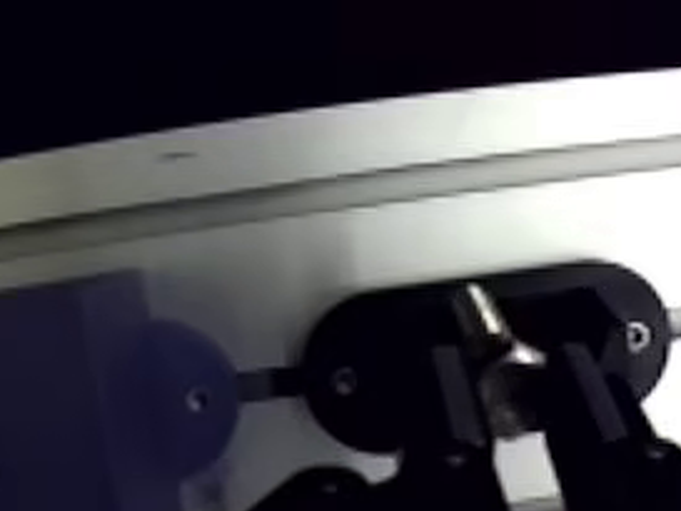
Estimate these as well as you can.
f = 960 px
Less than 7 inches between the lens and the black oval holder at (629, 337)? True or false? false
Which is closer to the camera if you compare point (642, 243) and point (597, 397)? point (597, 397)
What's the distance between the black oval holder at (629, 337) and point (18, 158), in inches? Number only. 7
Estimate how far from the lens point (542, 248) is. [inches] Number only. 11
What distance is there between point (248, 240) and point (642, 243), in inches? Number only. 4
